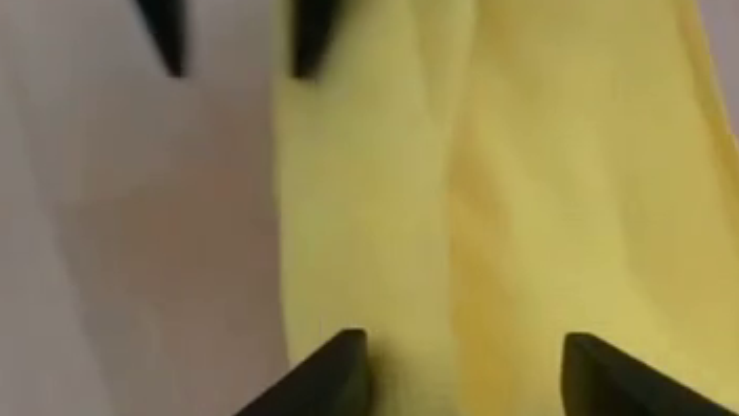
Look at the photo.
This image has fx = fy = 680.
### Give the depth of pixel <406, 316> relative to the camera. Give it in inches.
4.9

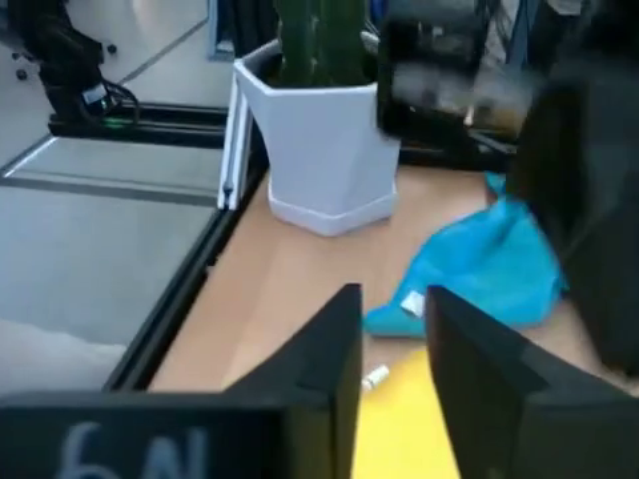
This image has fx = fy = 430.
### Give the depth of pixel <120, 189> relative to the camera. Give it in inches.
18.3

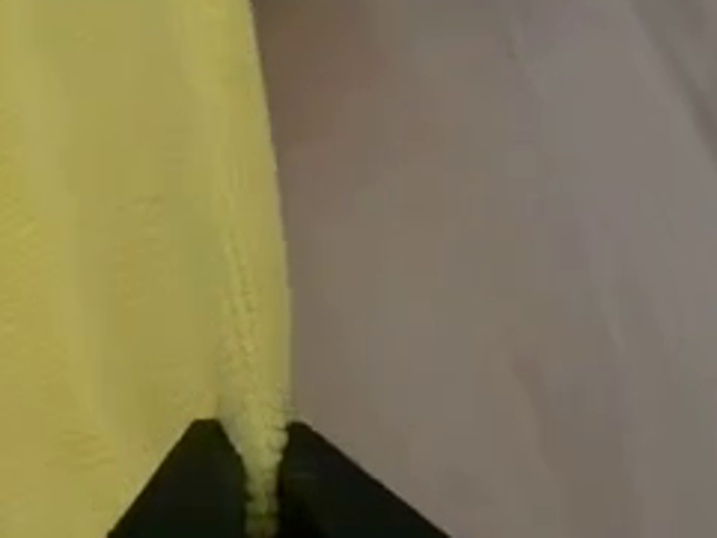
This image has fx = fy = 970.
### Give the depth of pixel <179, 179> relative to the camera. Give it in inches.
5.2

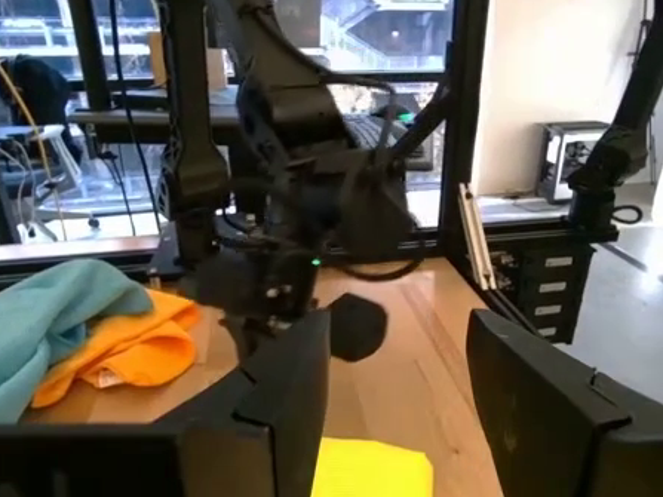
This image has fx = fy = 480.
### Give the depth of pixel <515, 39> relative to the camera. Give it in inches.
122.5

